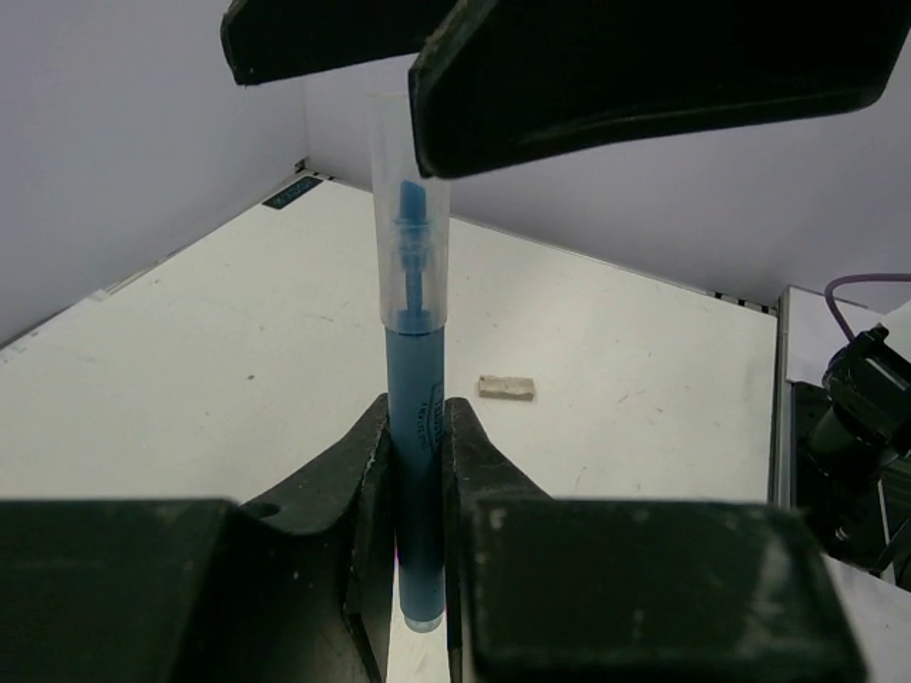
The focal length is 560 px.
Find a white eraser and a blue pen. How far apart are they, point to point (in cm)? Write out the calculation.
White eraser: pixel (506, 384), depth ≈ 55.4 cm
Blue pen: pixel (419, 470), depth ≈ 11.3 cm
Gap in the image plane ≈ 6.7 cm
Depth gap = 55.4 − 11.3 = 44.1 cm
Total distance = √(gap in the image plane² + depth gap²) = √(6.7² + 44.1²) = 44.6 cm
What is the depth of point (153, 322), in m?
0.598
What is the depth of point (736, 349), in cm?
63.3
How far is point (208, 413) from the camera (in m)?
0.514
